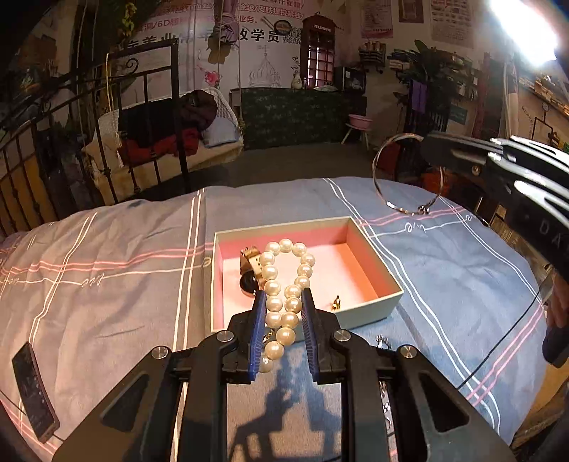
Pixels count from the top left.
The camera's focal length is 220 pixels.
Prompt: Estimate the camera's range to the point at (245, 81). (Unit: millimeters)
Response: 2161 millimeters

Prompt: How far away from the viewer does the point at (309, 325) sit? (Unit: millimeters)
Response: 90 millimeters

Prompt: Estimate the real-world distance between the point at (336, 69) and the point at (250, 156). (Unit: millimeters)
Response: 1971 millimeters

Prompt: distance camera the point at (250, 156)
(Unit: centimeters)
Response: 217.8 centimeters

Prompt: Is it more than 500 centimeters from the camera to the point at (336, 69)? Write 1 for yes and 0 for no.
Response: 0

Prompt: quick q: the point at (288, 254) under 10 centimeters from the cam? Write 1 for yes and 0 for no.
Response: 0

